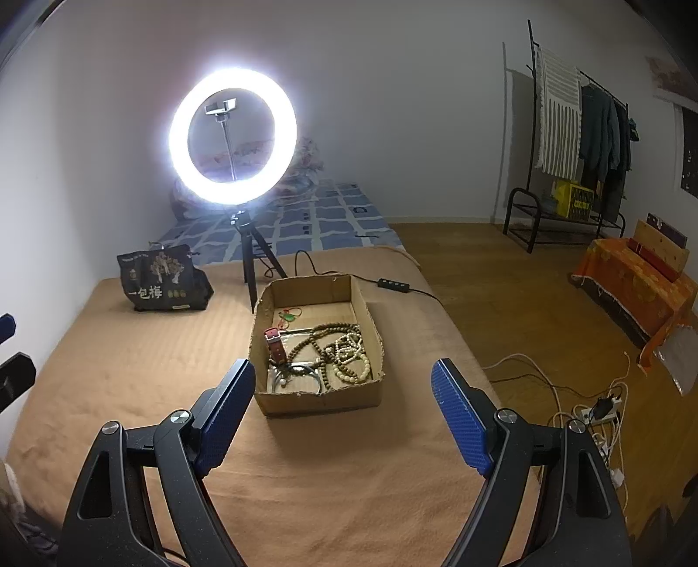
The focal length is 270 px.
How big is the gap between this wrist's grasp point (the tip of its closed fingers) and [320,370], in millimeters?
274

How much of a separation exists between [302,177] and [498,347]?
110.0 cm

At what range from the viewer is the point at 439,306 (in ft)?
1.75

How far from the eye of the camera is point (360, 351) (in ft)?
1.35

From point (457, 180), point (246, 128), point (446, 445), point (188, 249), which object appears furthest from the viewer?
point (457, 180)

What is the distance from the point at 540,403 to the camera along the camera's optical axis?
0.60 meters

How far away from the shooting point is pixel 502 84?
1.27m

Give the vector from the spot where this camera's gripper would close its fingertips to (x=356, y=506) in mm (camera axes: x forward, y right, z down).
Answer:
(94, 14, 201)

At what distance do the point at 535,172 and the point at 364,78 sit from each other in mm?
1503

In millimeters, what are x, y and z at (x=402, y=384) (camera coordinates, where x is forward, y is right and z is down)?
(368, 87, 138)

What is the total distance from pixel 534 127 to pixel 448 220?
988 millimetres

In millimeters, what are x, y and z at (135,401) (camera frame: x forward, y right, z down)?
(319, -348, 187)

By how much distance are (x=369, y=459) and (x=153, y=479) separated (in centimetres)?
29.2

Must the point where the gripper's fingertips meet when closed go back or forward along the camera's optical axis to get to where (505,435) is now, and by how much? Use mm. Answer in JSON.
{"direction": "back", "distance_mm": 65}

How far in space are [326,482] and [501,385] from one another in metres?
0.67

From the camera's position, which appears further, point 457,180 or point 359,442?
point 457,180

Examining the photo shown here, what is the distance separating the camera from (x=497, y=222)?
1.90m

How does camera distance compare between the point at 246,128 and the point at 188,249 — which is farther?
the point at 246,128

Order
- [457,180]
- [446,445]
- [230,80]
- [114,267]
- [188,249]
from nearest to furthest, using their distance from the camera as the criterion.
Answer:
[446,445]
[230,80]
[188,249]
[114,267]
[457,180]

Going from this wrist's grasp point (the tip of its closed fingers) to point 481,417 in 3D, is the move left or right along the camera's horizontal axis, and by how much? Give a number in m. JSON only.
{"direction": "right", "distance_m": 0.045}

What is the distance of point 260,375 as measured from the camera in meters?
0.35

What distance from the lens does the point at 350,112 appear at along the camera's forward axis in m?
1.41

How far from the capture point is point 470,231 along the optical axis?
1744 mm

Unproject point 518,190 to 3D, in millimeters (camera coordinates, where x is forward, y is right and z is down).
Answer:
(1447, 1184, -674)

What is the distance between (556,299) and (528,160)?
4.298 ft

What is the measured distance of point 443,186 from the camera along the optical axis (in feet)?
5.69
